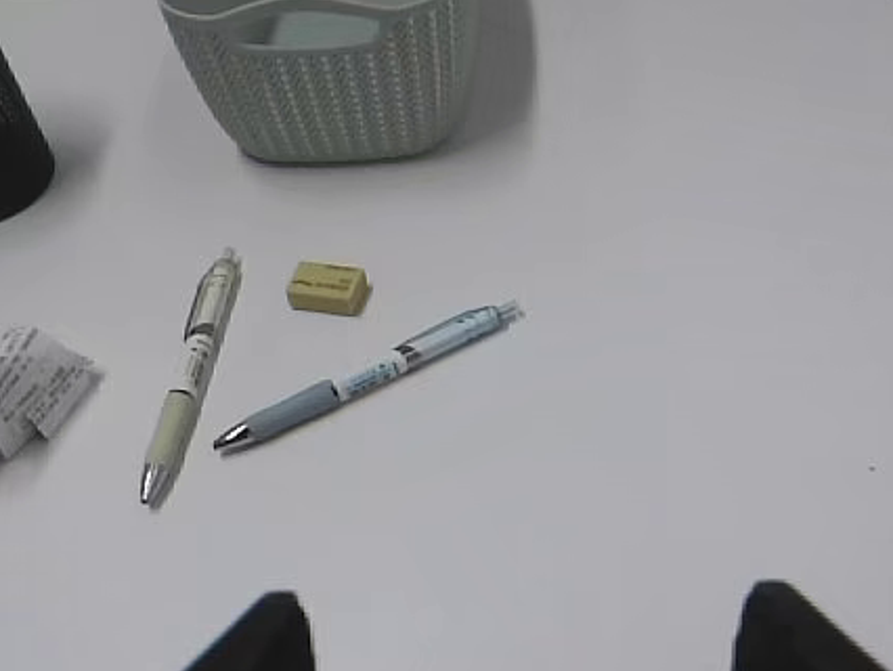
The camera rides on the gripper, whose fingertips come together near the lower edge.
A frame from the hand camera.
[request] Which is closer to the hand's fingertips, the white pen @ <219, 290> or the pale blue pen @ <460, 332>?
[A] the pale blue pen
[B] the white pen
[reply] [A]
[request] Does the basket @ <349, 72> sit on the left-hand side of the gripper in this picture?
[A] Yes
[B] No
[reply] [A]
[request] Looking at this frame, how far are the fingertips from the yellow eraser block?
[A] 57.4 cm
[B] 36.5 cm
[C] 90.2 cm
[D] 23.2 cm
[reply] [B]
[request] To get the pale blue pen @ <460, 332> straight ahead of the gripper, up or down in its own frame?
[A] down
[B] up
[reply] [A]
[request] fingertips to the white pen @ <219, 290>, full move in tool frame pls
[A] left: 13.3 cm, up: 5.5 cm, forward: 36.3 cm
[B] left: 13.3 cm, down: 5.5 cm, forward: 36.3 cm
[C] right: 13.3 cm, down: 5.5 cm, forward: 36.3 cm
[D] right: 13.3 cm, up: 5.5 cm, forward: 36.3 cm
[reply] [B]
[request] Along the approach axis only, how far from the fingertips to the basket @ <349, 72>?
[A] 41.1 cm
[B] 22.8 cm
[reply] [A]
